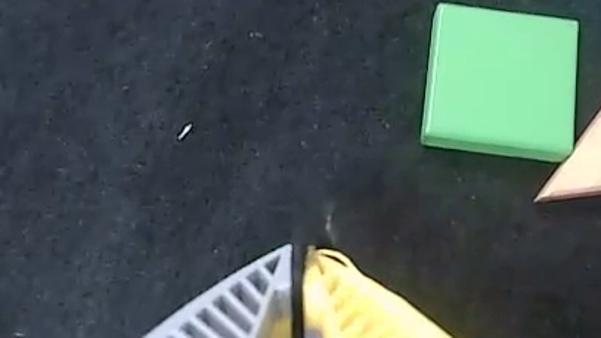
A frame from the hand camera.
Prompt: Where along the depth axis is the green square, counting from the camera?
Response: 16.0 cm

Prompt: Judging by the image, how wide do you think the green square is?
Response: 3.5 cm

